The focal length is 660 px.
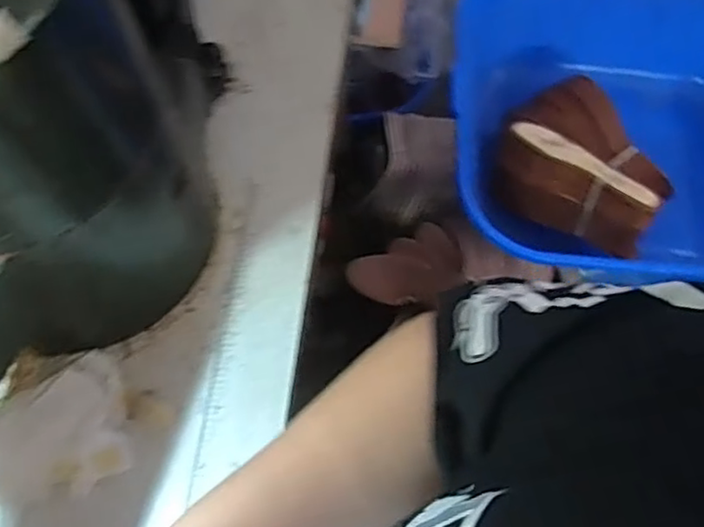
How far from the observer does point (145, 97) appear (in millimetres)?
436

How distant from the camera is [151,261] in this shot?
1.707 ft

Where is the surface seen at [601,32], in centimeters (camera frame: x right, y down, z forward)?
(45.5, -42.3, 114.4)

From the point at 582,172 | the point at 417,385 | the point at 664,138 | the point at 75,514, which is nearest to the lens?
the point at 417,385

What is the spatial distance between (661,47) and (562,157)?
0.410m

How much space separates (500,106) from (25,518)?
2.871 ft

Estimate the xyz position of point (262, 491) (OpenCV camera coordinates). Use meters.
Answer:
(-0.043, 0.111, 0.343)

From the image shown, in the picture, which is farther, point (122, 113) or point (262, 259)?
point (262, 259)

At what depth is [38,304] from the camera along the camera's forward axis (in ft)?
1.506

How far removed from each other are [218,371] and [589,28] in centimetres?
94.3

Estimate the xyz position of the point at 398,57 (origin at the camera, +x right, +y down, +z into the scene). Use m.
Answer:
(0.095, -0.426, 1.319)

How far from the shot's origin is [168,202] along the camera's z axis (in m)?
0.494

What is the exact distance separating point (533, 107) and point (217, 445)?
728mm

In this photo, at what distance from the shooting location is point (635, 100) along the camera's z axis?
3.801ft

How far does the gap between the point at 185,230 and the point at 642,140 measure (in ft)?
3.118

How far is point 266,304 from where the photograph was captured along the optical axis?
22.69 inches

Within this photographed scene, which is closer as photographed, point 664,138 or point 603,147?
point 603,147

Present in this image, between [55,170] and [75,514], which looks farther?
[75,514]

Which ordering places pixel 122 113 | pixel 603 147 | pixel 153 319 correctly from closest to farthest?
pixel 122 113, pixel 153 319, pixel 603 147

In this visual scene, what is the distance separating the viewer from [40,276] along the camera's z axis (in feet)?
1.457

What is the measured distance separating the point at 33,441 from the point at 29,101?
284mm

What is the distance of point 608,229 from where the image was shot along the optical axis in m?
0.930

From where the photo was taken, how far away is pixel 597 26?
44.91 inches
